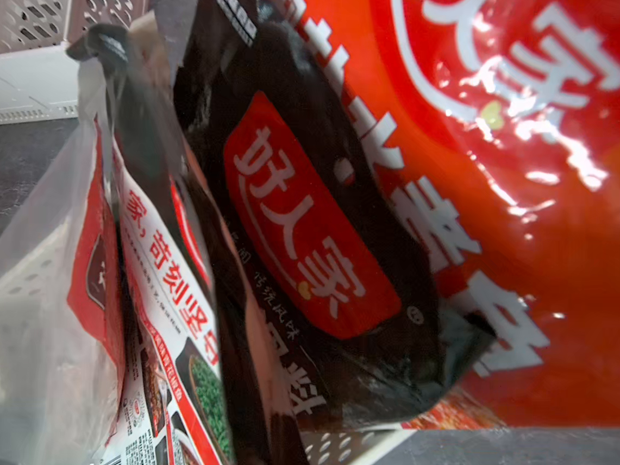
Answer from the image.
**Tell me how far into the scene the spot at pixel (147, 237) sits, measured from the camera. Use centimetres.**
11.7

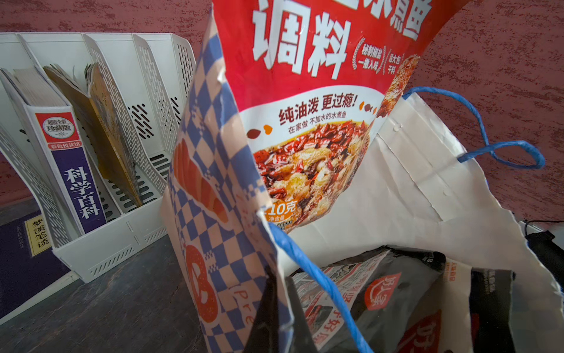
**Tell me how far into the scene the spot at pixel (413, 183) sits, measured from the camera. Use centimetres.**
23.2

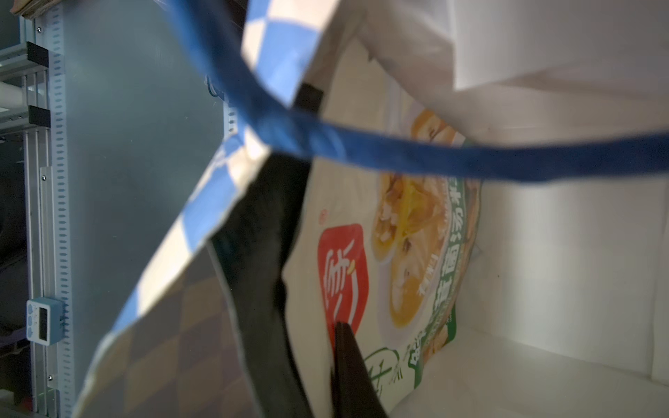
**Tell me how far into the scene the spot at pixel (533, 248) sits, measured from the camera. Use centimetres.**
23.8

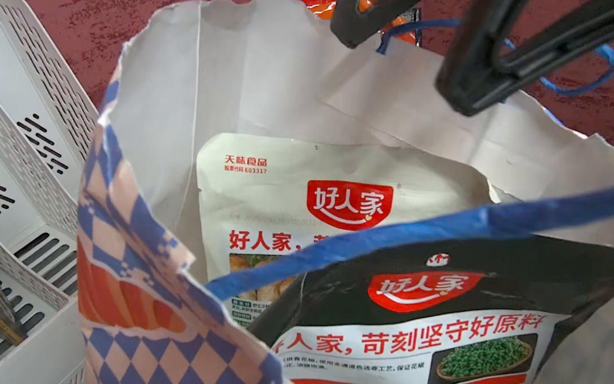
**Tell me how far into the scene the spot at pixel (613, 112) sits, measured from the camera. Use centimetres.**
64.3

